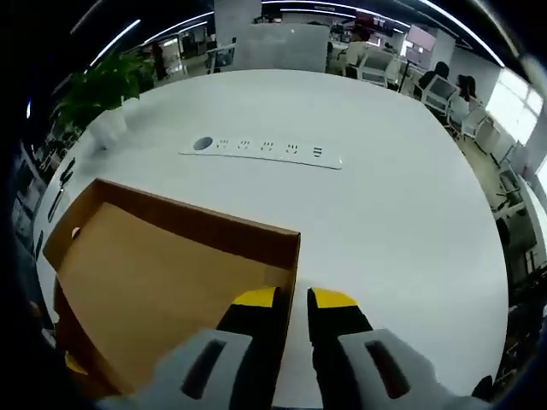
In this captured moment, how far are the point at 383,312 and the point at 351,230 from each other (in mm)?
108

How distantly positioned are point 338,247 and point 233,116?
348mm

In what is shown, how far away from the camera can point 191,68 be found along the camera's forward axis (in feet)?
10.33

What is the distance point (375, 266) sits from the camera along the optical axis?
18.5 cm

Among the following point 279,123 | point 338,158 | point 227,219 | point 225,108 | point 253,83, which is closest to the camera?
point 227,219

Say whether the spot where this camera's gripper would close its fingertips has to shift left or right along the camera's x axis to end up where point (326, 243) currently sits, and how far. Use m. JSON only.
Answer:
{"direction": "right", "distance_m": 0.033}

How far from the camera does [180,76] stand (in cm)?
299.4

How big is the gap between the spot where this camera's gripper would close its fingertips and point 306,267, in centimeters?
6.0

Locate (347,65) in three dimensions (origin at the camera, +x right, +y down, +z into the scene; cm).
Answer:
(76.1, -184.8, 167.8)

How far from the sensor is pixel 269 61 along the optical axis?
64.1cm

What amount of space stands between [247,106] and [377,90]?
52.3 centimetres

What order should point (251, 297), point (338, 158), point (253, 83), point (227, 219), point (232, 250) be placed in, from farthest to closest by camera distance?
1. point (253, 83)
2. point (338, 158)
3. point (232, 250)
4. point (227, 219)
5. point (251, 297)

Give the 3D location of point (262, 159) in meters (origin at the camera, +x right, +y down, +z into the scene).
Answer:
(-0.040, -0.078, 0.275)

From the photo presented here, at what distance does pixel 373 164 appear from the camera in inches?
10.94

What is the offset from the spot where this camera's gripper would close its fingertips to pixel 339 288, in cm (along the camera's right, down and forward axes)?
(4.4, 3.0, 4.6)

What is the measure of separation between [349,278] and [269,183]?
0.16 m

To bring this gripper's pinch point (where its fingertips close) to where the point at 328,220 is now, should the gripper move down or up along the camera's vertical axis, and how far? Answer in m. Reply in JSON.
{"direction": "up", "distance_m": 0.040}

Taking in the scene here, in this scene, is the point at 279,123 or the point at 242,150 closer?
the point at 242,150

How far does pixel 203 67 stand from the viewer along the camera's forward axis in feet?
10.13

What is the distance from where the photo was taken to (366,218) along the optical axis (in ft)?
0.72

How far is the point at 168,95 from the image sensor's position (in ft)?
1.69

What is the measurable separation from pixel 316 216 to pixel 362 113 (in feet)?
1.12

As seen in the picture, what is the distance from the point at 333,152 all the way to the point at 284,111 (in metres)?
0.17

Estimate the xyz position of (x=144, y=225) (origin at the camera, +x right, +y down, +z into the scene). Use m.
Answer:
(-0.168, 0.020, 0.159)

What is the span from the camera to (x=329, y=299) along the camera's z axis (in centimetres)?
9.0

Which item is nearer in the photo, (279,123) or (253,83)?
(279,123)

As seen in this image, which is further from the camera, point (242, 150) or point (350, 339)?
point (242, 150)
